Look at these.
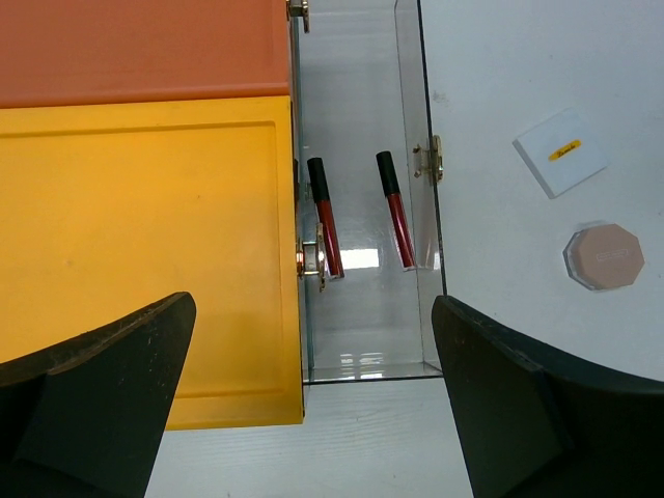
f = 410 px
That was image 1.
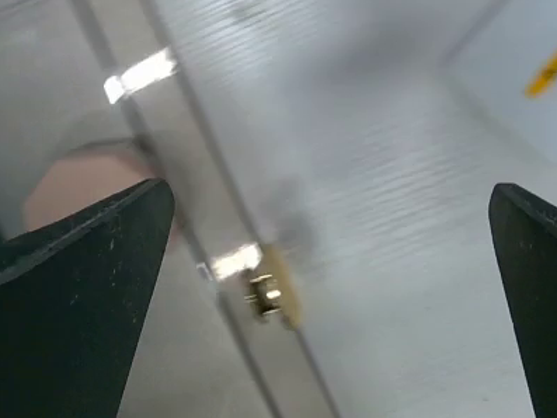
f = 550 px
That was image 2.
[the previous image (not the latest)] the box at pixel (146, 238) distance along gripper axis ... 52 mm
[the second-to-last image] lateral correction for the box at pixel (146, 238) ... left by 85 mm
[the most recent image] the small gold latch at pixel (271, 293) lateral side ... left
